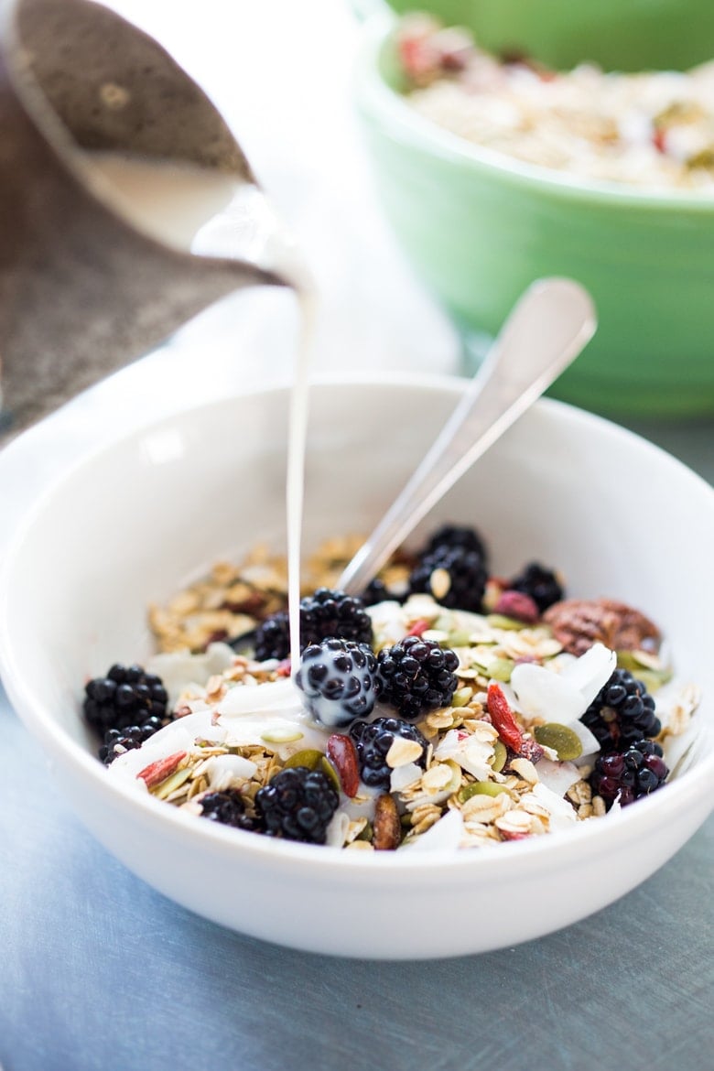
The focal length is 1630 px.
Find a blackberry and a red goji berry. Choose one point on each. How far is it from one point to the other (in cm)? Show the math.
Blackberry: pixel (315, 623), depth: about 35.7 cm
Red goji berry: pixel (503, 718), depth: about 33.7 cm
Difference in the image plane: about 4.4 cm
Depth difference = 35.7 - 33.7 = 2.0 cm
Distance = sqrt(difference in the image plane^2 + depth difference^2) = sqrt(4.4^2 + 2.0^2) = 4.8 cm
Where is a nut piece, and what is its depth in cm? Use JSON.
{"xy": [600, 625], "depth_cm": 37.5}
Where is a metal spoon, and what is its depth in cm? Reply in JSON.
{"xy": [486, 409], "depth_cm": 40.1}
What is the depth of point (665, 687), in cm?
36.5
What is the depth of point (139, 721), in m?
0.348
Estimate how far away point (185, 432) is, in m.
0.397
